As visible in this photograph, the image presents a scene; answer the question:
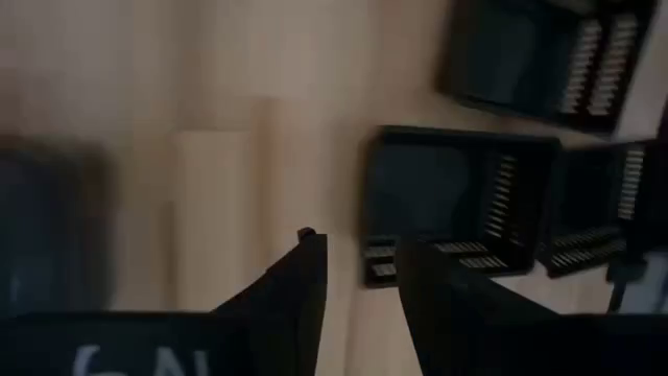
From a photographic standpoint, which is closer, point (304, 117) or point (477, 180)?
point (304, 117)

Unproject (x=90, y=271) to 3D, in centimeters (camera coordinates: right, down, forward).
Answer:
(-16.4, 5.3, 22.3)

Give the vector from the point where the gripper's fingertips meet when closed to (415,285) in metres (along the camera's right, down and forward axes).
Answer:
(0.010, 0.005, -0.024)

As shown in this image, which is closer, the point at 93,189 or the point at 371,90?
the point at 93,189

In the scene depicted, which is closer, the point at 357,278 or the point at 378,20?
the point at 378,20

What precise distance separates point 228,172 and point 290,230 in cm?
6.3

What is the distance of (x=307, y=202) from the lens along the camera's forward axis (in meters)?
0.26

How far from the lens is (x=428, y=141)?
26.6 cm

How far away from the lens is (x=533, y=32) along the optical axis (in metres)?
0.28

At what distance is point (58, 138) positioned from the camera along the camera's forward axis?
20.3cm

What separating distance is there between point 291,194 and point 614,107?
268 millimetres

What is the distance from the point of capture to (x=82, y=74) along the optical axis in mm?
200

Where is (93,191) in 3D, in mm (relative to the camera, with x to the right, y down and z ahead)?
(-156, 0, 214)

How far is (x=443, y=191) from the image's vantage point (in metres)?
0.29

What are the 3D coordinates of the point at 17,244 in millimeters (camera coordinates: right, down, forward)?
(-192, 32, 201)

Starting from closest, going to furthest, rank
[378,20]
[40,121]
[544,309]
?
1. [544,309]
2. [40,121]
3. [378,20]

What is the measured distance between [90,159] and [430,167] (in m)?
0.24

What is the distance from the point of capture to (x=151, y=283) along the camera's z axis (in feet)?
0.77

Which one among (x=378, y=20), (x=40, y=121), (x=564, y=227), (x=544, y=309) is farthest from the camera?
(x=564, y=227)

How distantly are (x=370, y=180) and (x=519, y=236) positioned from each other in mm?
137

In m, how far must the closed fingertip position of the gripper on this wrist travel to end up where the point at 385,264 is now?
0.15

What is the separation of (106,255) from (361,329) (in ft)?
0.67

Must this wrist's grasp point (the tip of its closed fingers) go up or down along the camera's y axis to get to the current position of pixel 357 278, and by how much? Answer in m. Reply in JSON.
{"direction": "down", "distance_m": 0.054}

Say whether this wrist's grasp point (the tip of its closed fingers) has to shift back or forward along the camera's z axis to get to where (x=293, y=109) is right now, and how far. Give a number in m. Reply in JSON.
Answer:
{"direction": "forward", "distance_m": 0.131}

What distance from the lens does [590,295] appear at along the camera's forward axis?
0.38m

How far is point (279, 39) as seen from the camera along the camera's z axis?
22.7cm

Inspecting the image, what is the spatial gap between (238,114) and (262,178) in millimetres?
47
